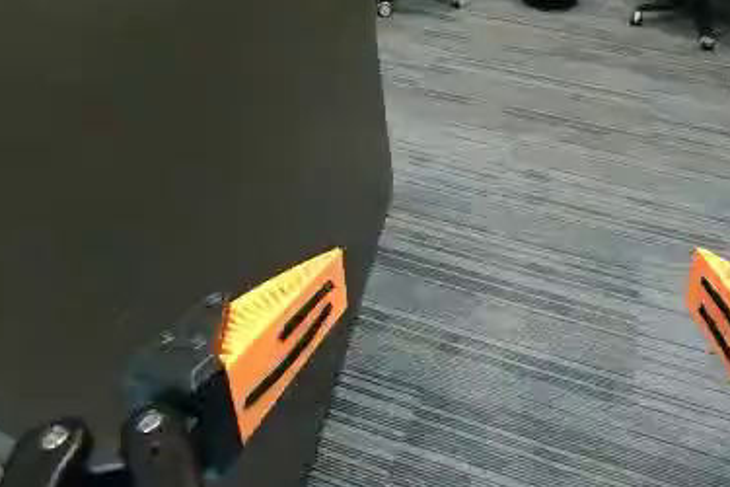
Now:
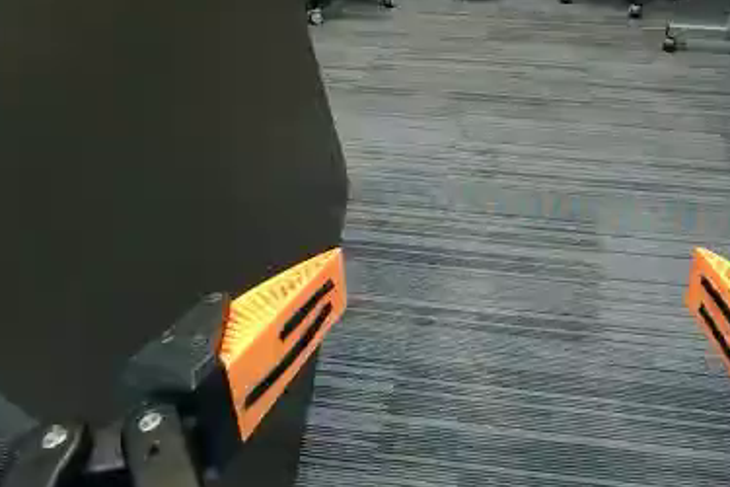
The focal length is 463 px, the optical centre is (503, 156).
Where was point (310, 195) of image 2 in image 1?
[356, 206]
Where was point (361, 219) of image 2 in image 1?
[400, 228]
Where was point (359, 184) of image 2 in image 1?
[403, 190]
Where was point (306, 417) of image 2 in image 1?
[321, 431]
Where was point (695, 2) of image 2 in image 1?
out of view
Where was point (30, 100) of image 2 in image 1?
[97, 143]
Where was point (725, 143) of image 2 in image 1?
out of view
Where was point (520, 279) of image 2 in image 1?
[553, 320]
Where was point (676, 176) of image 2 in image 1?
out of view
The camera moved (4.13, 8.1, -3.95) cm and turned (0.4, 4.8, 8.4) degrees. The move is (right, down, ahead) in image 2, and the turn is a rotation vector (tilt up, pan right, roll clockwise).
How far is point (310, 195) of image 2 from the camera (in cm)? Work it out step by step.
Same point in image 1: (356, 206)
Lens distortion: small
Corrected for the turn = (356, 206) rotated by (-0.4, -4.8, -8.4) degrees = (322, 235)
Disparity in y = 235 - 195 = 40 px
Pixels from centre = 235 - 156 = 79 px
Depth = (focal length * move down - pixels from centre * move ahead) / disparity = (463 * 8.1 - 79 * (-3.95)) / 40 = (3750.3 - (-312.05)) / 40 = 4062.35 / 40 = 101.6 cm
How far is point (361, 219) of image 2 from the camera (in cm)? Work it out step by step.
Same point in image 1: (400, 228)
Lens distortion: small
Corrected for the turn = (400, 228) rotated by (-0.4, -4.8, -8.4) degrees = (371, 250)
Disparity in y = 250 - 219 = 31 px
Pixels from centre = 250 - 156 = 94 px
Depth = (focal length * move down - pixels from centre * move ahead) / disparity = (463 * 8.1 - 94 * (-3.95)) / 31 = (3750.3 - (-371.3)) / 31 = 4121.6 / 31 = 133.0 cm
